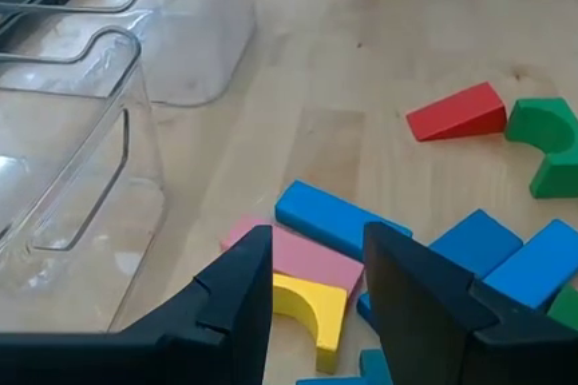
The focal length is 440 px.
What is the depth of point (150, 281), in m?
0.235
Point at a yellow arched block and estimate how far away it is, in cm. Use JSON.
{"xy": [307, 300], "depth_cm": 19.1}
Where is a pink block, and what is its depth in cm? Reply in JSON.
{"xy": [307, 260], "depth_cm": 22.1}
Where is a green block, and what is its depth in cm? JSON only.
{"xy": [545, 126], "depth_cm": 27.1}
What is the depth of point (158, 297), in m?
0.229
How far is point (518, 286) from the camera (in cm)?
20.7
